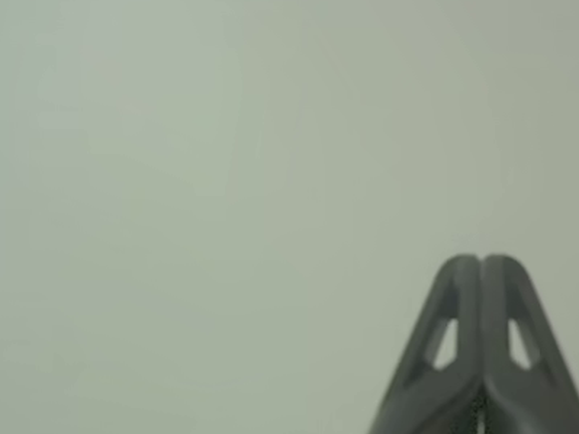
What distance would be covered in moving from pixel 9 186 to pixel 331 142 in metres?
0.352

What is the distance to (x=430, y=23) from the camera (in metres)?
0.645

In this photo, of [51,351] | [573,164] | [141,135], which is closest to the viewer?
[573,164]

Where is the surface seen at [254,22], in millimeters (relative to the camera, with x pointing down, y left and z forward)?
(-179, 29, 692)

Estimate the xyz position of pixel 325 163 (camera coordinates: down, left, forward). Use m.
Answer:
(-0.054, -0.037, 0.738)

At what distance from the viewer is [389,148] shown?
711mm

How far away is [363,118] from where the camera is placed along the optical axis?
2.311ft

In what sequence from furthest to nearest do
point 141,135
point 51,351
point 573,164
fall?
point 51,351, point 141,135, point 573,164

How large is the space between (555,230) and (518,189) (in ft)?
0.197

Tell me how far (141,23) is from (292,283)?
0.989 ft

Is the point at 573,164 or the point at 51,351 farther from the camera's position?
the point at 51,351

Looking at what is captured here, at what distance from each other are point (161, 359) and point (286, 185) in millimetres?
293

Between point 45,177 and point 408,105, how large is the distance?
392mm

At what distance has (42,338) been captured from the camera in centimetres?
94.3

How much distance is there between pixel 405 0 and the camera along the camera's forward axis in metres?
0.643

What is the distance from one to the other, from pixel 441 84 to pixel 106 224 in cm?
39.6

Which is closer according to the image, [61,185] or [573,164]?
[573,164]

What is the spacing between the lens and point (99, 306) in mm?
899

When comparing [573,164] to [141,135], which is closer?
[573,164]

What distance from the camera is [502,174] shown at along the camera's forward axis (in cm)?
69.0

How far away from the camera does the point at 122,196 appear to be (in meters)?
0.819

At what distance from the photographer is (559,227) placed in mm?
697

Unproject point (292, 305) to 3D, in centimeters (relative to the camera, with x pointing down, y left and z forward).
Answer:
(10.0, -0.4, 82.9)
